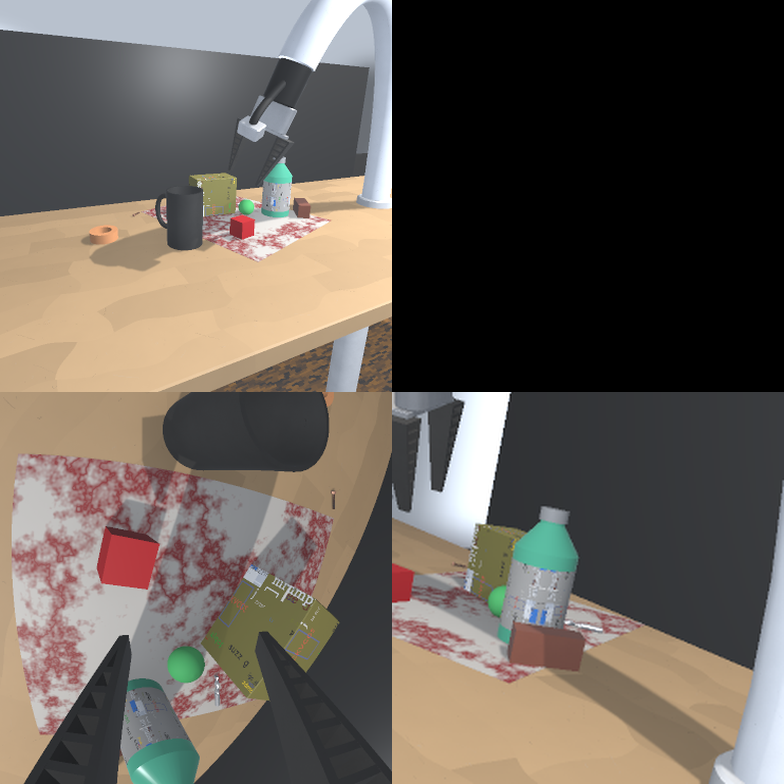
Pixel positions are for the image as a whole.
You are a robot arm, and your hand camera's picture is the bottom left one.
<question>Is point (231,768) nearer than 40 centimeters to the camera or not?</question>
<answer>no</answer>
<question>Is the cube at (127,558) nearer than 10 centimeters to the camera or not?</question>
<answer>no</answer>
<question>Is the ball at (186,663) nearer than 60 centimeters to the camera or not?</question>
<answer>yes</answer>
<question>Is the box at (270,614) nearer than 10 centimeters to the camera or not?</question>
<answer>no</answer>
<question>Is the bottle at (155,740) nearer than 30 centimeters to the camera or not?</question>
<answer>yes</answer>
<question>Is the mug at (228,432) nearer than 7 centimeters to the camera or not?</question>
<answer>no</answer>
